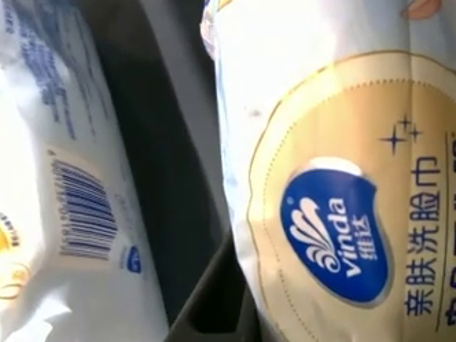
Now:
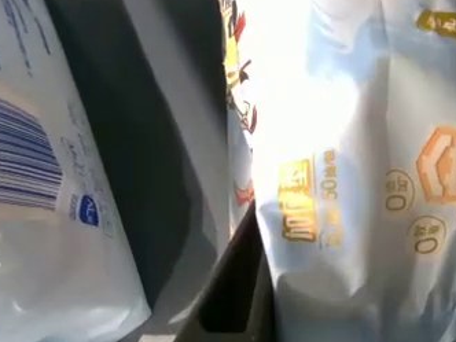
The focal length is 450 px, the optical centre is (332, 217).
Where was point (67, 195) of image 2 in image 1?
[119, 247]
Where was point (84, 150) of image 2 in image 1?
[131, 203]
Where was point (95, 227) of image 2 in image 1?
[138, 274]
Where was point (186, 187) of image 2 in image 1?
[211, 234]
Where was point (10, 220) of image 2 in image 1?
[78, 272]
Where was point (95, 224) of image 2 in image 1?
[138, 272]
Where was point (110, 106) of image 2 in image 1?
[147, 156]
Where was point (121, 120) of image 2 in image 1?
[156, 169]
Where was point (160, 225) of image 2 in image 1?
[185, 268]
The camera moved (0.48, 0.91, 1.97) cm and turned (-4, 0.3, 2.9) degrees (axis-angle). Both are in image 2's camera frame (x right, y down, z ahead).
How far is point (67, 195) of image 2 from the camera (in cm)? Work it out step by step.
Match in image 1: (119, 247)
Lens distortion: small
Without the rotation = (119, 247) rotated by (4, -0.3, -2.9) degrees = (118, 226)
Disparity in x = 118 - 67 = 51 px
Pixels from centre = 118 - 332 = -214 px
Depth = (focal length * move right - pixels from centre * move ahead) / disparity = (450 * 0.48 - (-214) * 1.97) / 51 = (216 - (-421.58)) / 51 = 637.58 / 51 = 12.5 cm
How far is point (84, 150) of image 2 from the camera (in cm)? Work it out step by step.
Match in image 1: (131, 203)
Lens distortion: small
Without the rotation = (131, 203) rotated by (4, -0.3, -2.9) degrees = (126, 182)
Disparity in x = 126 - 84 = 42 px
Pixels from centre = 126 - 332 = -206 px
Depth = (focal length * move right - pixels from centre * move ahead) / disparity = (450 * 0.48 - (-206) * 1.97) / 42 = (216 - (-405.82)) / 42 = 621.82 / 42 = 14.8 cm
